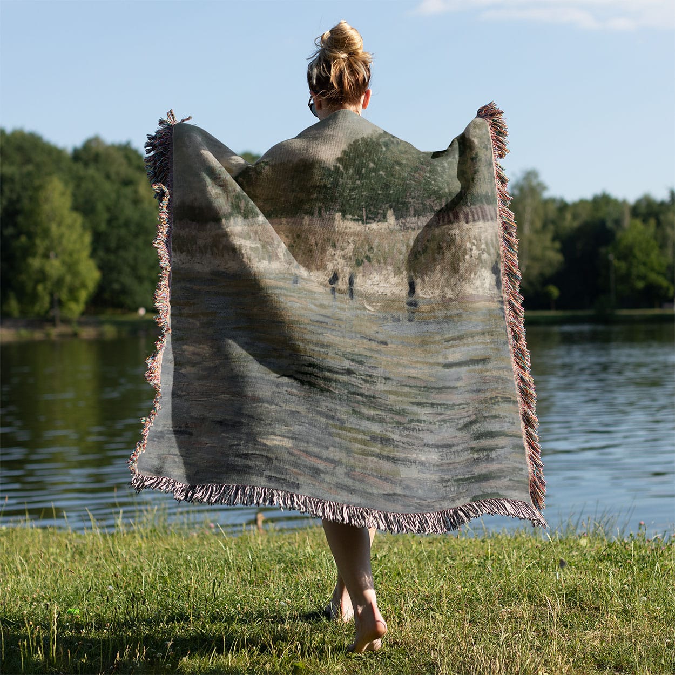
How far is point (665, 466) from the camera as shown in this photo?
38.8 ft

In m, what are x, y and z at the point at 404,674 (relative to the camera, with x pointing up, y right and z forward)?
(-1.10, 0.22, 2.73)

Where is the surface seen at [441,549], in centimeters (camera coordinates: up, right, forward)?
(-116, 57, 456)

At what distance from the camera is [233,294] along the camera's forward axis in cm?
301

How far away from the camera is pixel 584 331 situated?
49.5m

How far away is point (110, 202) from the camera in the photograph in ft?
192

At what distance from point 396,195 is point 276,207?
441mm

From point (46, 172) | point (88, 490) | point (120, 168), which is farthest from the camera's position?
point (120, 168)

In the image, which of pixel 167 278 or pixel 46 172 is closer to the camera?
pixel 167 278

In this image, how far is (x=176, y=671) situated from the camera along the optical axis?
2.79 m

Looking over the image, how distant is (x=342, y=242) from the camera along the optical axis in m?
3.02

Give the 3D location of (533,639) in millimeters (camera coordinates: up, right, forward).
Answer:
(-1064, 691, 2951)

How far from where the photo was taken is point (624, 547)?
14.8 ft

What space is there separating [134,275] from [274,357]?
56.6 meters

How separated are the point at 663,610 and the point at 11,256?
55.3 m

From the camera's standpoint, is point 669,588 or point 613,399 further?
point 613,399

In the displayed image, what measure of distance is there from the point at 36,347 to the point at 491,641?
4096 centimetres

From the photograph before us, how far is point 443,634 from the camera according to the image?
9.88 ft

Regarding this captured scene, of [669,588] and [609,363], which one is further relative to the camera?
[609,363]

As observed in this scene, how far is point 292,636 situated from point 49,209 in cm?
5088

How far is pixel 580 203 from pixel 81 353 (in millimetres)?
55278

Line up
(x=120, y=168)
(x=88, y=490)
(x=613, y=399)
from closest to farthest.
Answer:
(x=88, y=490) < (x=613, y=399) < (x=120, y=168)

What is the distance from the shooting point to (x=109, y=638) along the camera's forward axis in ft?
10.2
